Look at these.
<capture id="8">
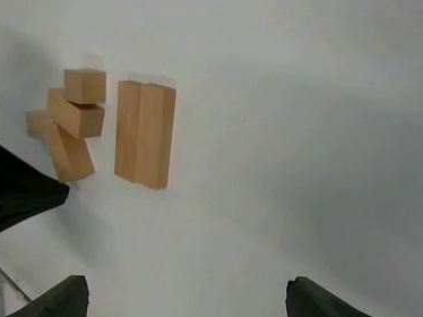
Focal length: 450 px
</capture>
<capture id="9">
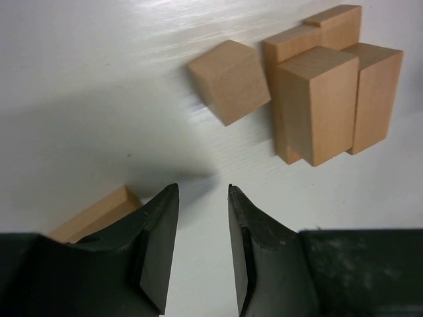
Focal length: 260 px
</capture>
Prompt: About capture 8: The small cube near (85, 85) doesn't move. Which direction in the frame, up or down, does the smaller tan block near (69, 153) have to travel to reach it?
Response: Up.

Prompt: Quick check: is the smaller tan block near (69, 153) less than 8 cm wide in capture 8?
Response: Yep.

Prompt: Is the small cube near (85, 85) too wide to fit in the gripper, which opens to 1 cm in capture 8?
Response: Yep.

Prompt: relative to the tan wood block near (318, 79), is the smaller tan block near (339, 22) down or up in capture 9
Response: Up.

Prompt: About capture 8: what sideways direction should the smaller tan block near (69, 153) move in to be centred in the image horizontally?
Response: Right.

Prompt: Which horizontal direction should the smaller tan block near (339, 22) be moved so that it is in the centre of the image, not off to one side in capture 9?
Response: Left.

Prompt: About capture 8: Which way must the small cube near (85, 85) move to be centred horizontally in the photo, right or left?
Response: Right.

